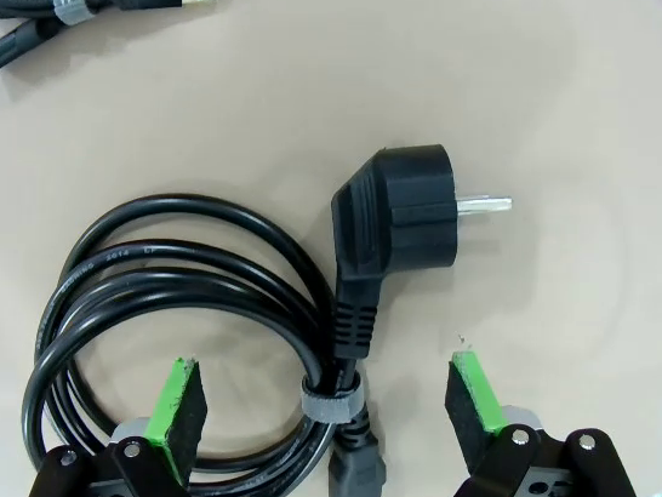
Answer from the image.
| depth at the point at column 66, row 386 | 152 millimetres |
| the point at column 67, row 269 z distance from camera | 140 millimetres |
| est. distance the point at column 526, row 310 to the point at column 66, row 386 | 191 millimetres |
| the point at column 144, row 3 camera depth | 117 millimetres |
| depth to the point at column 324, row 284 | 152 millimetres |
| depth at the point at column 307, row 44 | 134 millimetres |
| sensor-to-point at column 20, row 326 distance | 151 millimetres |
